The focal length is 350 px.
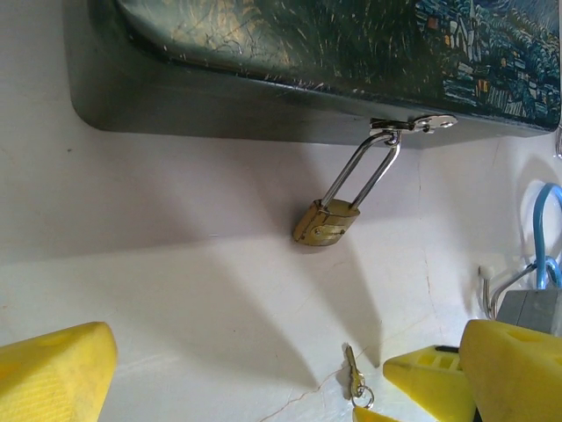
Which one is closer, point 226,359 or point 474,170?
point 226,359

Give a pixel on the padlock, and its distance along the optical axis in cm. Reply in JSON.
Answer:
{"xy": [326, 221], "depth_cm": 17.9}

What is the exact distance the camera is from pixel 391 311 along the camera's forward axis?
24.5 cm

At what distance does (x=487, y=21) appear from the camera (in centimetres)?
14.7

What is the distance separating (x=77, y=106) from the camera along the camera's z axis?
0.13 metres

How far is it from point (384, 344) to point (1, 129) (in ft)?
0.79

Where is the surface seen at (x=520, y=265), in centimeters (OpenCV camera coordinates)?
(26.0, 5.9, 37.1)

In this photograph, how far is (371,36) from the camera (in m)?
0.10

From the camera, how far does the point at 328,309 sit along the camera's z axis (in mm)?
210

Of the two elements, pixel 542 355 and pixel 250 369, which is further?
pixel 250 369

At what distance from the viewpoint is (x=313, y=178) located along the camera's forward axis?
20.2 cm

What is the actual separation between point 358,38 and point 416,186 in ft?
0.60

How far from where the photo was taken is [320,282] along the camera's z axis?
0.21 meters

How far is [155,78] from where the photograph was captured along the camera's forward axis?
0.08m

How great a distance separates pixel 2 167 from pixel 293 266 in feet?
0.45

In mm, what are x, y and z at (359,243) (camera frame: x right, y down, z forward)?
(51, 21, 225)

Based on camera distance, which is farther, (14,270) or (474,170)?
(474,170)

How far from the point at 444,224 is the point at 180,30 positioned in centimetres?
27.0
